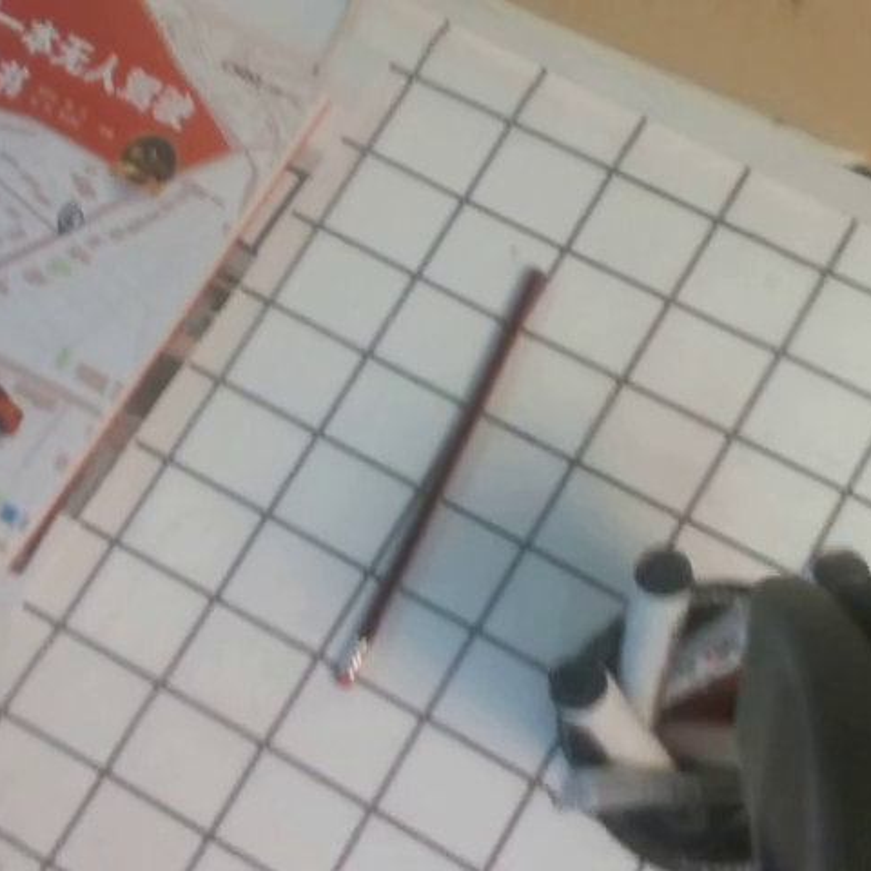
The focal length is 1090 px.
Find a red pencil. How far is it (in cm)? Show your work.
Position in the image: (532, 285)
Endpoints: (341, 682), (538, 271)
Span in pixels = sqrt((538 - 341)^2 + (682 - 271)^2) = 456 px
Actual span ≈ 18.4 cm
Distance from the camera = focal length * actual span / span in pixels = 1090 * 18.4 / 456 = 44.0 cm
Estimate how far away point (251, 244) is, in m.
0.47
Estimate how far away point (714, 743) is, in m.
0.34
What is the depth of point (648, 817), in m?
0.32
